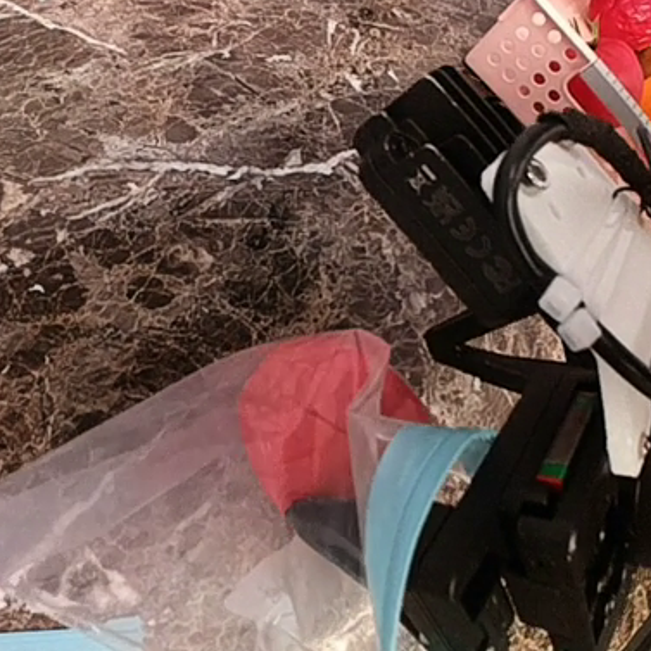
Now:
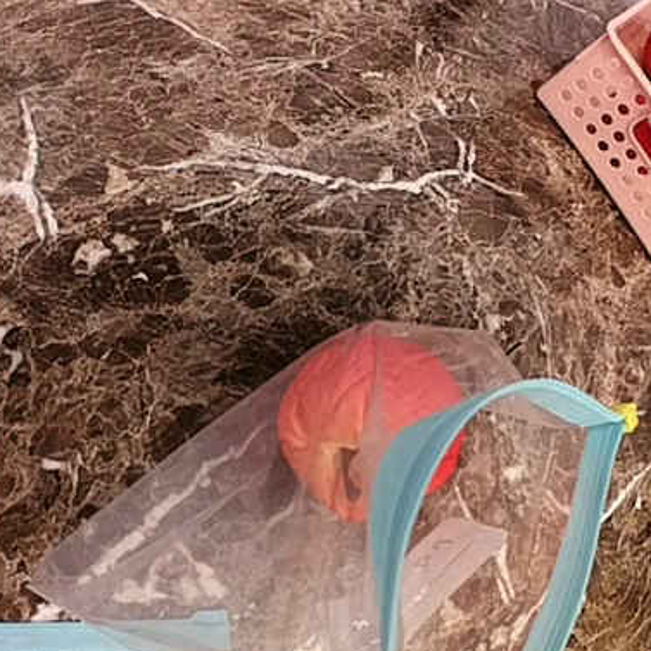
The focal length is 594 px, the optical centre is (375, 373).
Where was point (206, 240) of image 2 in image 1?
[101, 246]
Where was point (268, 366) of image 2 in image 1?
[169, 367]
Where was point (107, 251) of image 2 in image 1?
[4, 266]
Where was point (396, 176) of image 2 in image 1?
[304, 159]
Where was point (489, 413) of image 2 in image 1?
[420, 396]
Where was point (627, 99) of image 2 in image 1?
[557, 55]
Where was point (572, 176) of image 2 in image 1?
hidden
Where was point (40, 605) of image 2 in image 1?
out of view
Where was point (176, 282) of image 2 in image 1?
[72, 290]
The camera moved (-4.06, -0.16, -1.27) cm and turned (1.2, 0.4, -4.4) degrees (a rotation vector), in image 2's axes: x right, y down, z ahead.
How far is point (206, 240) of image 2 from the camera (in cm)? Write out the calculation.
Same point in image 1: (101, 246)
Lens distortion: too large to triangulate
Depth by eye ≈ 24.0 cm
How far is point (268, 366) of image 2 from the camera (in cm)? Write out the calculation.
Same point in image 1: (169, 367)
Lens distortion: too large to triangulate
Depth by eye ≈ 24.3 cm
